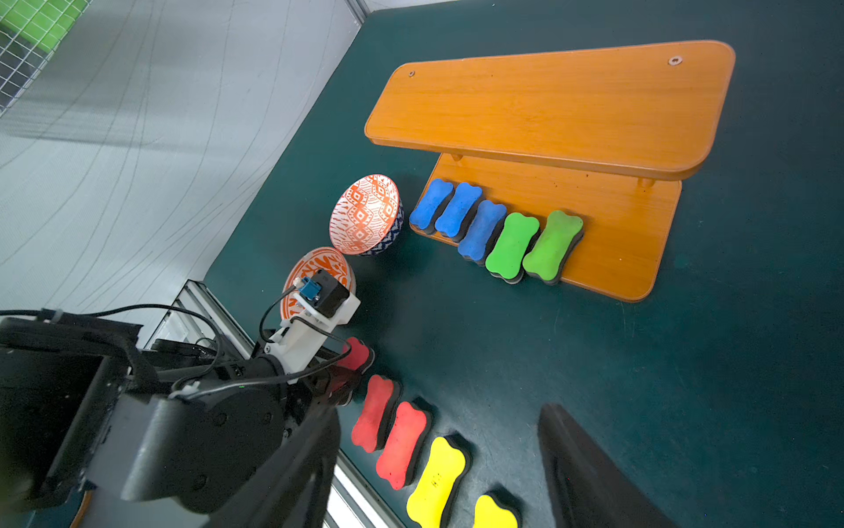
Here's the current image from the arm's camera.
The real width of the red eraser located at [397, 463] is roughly 37 mm.
